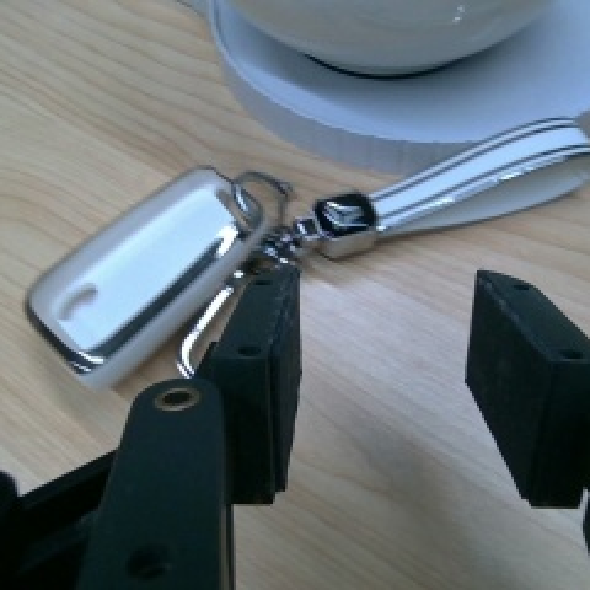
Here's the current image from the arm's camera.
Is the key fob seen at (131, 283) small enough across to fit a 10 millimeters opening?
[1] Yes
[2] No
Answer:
[2]
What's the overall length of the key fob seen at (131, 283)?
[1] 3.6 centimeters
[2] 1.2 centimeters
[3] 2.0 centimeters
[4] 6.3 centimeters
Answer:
[4]
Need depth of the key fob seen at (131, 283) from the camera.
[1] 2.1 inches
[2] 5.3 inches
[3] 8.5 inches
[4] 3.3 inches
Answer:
[2]
